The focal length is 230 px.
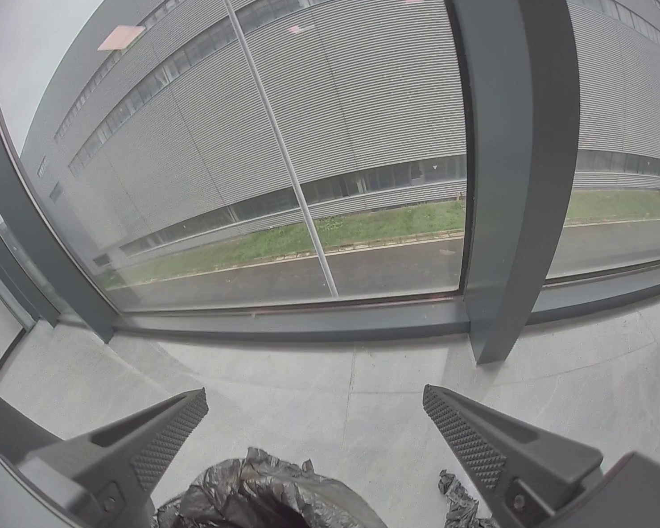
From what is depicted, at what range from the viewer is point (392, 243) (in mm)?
464

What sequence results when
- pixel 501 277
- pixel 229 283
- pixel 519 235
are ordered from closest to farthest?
pixel 519 235
pixel 501 277
pixel 229 283

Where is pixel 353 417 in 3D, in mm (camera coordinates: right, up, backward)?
(51, -296, -397)

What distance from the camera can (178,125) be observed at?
35.8 centimetres

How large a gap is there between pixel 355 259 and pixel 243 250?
0.263 m

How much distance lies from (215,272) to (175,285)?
0.206 m

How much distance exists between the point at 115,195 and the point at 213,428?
0.662m

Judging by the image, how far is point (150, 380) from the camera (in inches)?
22.41

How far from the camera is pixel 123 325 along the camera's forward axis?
79.3 centimetres

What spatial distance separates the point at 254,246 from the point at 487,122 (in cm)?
49.0

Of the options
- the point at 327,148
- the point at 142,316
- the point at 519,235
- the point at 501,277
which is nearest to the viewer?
the point at 519,235

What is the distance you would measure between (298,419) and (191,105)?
648 mm

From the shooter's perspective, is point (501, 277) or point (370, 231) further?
point (370, 231)

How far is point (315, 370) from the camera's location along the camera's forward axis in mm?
502

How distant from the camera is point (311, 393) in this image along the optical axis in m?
0.457

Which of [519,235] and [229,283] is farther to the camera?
[229,283]

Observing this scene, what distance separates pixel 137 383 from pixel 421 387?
0.858m

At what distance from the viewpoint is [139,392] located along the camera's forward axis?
21.13 inches

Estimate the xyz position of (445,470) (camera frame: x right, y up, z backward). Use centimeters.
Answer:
(19.1, -32.0, -26.6)

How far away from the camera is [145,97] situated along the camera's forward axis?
1.044 feet

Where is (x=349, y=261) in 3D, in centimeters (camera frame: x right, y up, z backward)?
(4.3, 0.4, -50.8)

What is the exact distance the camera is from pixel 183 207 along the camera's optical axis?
1.555 feet

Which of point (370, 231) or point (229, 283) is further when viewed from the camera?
point (229, 283)
